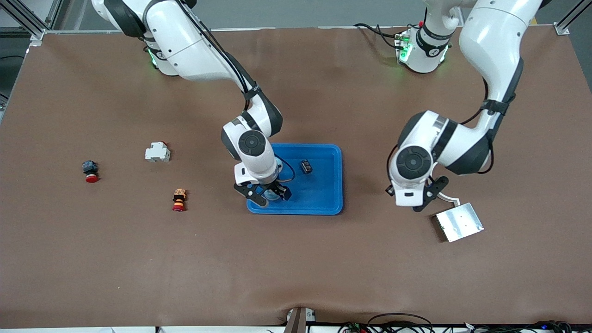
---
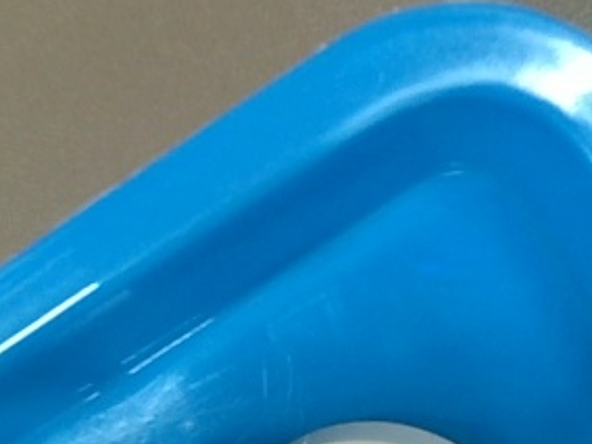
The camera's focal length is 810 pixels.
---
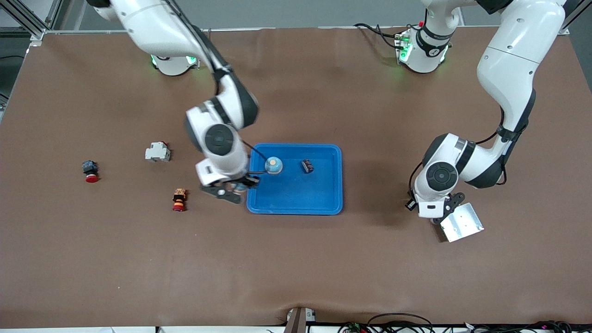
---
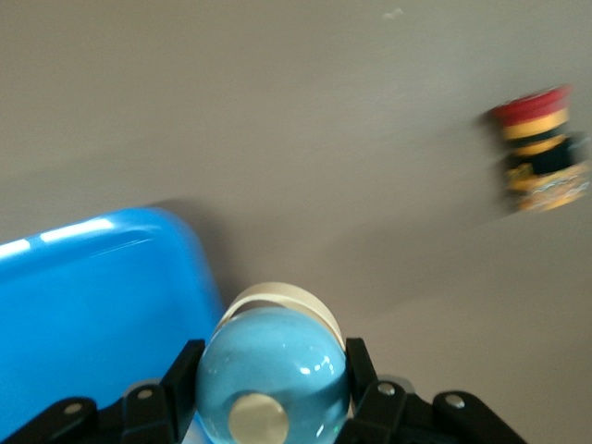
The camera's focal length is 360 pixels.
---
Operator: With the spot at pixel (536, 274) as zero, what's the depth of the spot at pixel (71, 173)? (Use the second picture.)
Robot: about 23 mm
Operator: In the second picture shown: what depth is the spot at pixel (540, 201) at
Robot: about 143 mm
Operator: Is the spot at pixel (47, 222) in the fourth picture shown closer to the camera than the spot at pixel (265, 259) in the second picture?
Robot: nope
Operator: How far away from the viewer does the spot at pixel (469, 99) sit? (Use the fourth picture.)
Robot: about 259 mm
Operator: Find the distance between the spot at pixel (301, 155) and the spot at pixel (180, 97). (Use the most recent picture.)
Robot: about 93 mm
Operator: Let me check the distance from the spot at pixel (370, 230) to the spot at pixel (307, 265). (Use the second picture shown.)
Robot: about 14 mm
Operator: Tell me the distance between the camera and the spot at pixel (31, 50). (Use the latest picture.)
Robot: about 236 mm
